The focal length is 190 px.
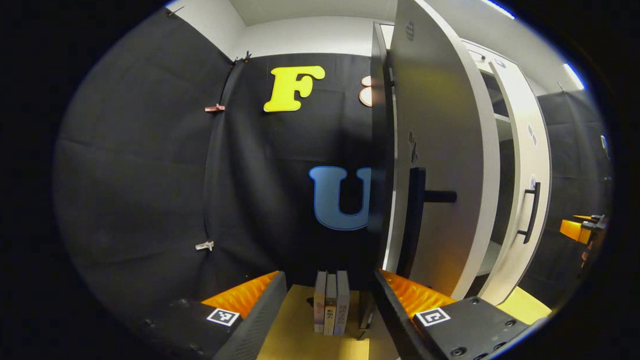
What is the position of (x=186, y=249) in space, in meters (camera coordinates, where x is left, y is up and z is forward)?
(0.566, -0.322, 0.582)

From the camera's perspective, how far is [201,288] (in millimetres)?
593

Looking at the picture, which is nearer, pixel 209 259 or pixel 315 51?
pixel 209 259

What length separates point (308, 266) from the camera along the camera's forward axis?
2.763 feet

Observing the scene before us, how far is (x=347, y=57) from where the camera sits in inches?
34.64

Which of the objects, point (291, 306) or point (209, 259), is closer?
point (291, 306)

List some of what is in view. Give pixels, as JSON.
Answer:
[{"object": "black handle", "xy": [418, 218]}, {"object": "wooden table", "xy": [307, 352]}]

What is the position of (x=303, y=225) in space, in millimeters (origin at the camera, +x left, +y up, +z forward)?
(81, -239, 846)

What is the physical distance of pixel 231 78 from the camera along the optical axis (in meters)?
0.861

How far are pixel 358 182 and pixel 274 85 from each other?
0.730m

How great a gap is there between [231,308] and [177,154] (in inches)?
30.25

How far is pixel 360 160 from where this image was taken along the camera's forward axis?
2.752 ft

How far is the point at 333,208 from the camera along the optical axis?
84.6 cm

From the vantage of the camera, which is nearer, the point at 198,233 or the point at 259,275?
the point at 198,233

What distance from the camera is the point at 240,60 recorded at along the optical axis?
893 millimetres

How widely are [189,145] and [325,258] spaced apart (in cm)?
87.0

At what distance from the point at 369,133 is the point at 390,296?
0.843 metres

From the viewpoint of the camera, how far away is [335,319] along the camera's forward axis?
0.419m
